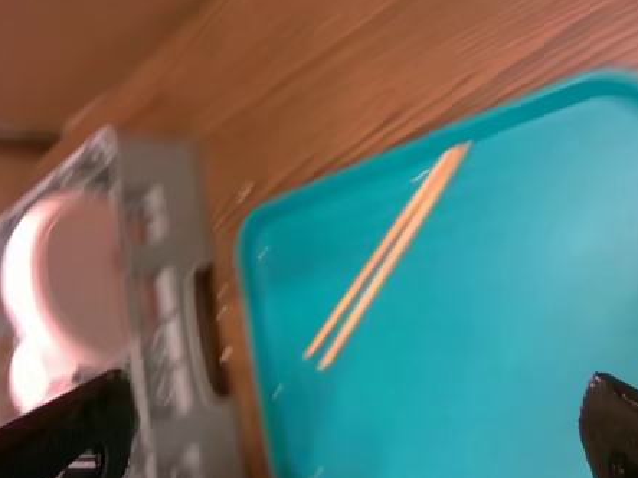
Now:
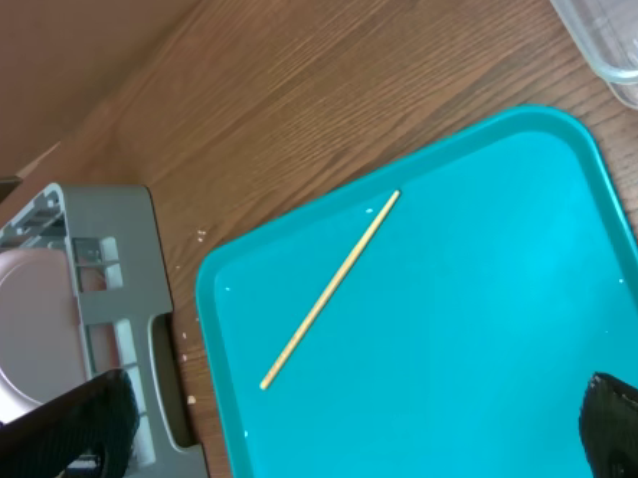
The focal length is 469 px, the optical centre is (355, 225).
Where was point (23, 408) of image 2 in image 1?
[70, 347]
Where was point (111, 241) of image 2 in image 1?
[156, 193]
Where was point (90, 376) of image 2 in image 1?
[131, 323]
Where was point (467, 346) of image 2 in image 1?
[517, 319]
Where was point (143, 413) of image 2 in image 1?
[177, 363]
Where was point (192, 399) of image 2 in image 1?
[229, 351]
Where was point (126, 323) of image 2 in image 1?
[167, 272]
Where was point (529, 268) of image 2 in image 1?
[592, 242]
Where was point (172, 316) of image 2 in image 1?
[212, 269]
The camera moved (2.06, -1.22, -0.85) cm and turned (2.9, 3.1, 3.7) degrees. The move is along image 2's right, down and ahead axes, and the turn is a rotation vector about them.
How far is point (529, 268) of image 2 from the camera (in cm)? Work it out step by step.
In image 1: (592, 242)
Lens distortion: small
Without the rotation = (592, 242) rotated by (-2.9, -3.1, -3.7) degrees = (563, 251)
Disparity in x = 563 - 529 = 34 px
Pixels from centre = 563 - 355 = 208 px
Depth = (focal length * move right - pixels from centre * move ahead) / disparity = (469 * 2.06 - 208 * (-0.85)) / 34 = (966.14 - (-176.8)) / 34 = 1142.94 / 34 = 33.6 cm
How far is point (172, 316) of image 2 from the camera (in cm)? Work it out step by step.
In image 1: (212, 269)
Lens distortion: small
Without the rotation = (212, 269) rotated by (-2.9, -3.1, -3.7) degrees = (187, 304)
Disparity in x = 187 - 172 = 15 px
Pixels from centre = 187 - 355 = -168 px
Depth = (focal length * move right - pixels from centre * move ahead) / disparity = (469 * 2.06 - (-168) * (-0.85)) / 15 = (966.14 - 142.8) / 15 = 823.34 / 15 = 54.9 cm
